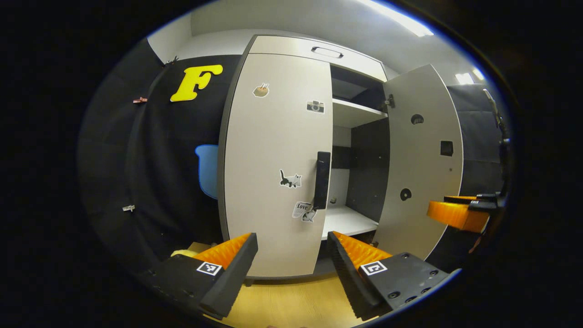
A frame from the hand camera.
lens-to-spot at pixel (343, 126) distance (mm) = 667
camera range to the spot at pixel (309, 237) (mm) = 366
camera range to the spot at pixel (289, 101) (mm) = 330
